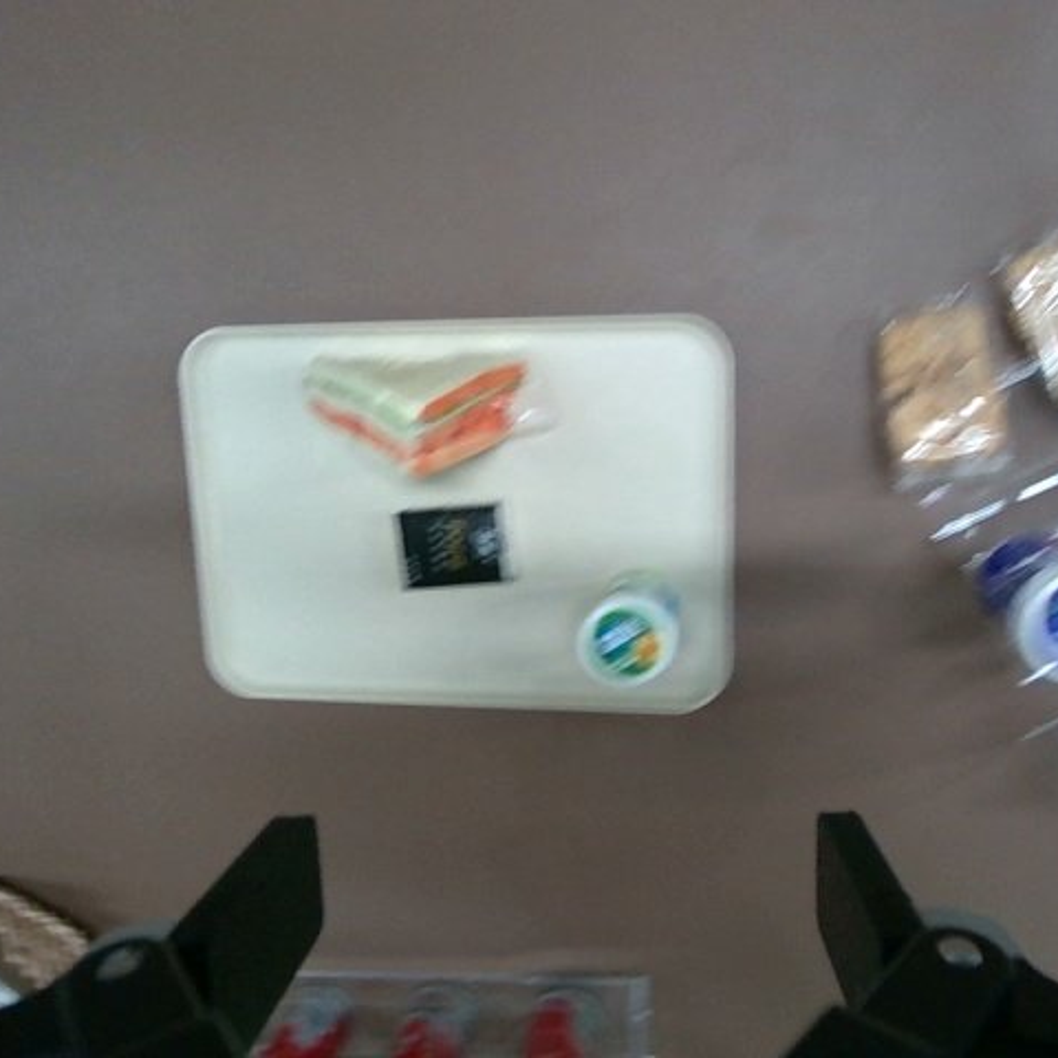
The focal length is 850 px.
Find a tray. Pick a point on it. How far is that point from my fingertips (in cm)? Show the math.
Where the fingertips would meet: pixel (575, 822), depth ≈ 15.5 cm
Tray: pixel (270, 598), depth ≈ 62.0 cm
Forward = object depth - fingertip depth = 62.0 - 15.5 = 46.5 cm
Right of the fingertips ≈ -25.3 cm
Down from the fingertips ≈ -0.3 cm
Distance = √(forward² + right² + down²) = √(46.5² + (-25.3)² + (-0.3)²) = 52.9 cm
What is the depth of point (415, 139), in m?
0.554
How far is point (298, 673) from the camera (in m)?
0.627
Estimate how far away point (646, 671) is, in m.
0.513
